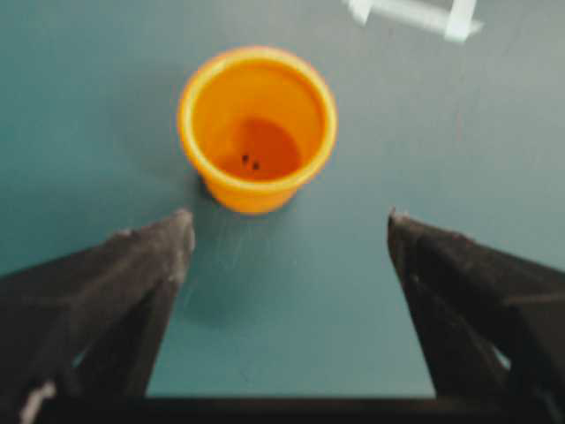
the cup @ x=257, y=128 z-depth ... 285 millimeters
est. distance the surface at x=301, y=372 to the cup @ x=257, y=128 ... 121 millimeters
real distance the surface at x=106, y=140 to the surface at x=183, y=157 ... 40 millimeters
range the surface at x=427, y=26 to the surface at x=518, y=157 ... 90 millimeters
